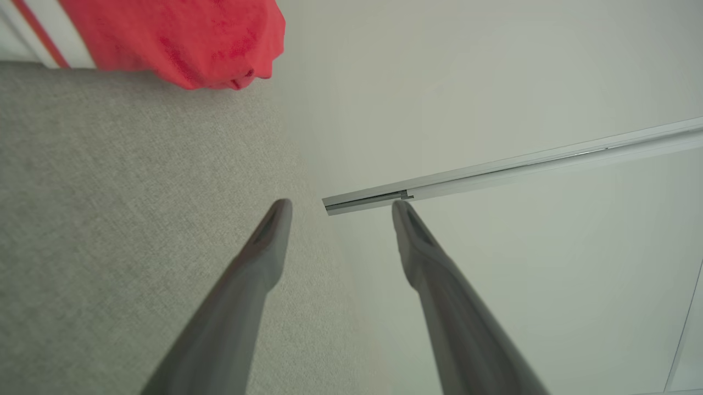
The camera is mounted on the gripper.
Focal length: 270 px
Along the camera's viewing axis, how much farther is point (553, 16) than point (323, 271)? Close to 16.4 centimetres.
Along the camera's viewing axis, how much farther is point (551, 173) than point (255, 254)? Close to 60.7 centimetres.
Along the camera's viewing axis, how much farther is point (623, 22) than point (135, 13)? Close to 39.9 centimetres.
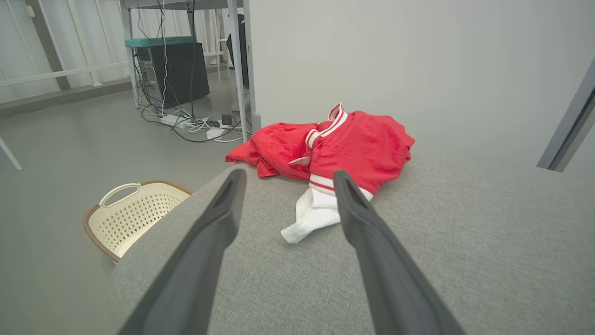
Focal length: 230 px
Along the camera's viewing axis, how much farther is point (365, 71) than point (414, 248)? Close to 50.6 centimetres.
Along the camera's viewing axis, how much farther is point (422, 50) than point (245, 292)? Close to 43.4 centimetres.
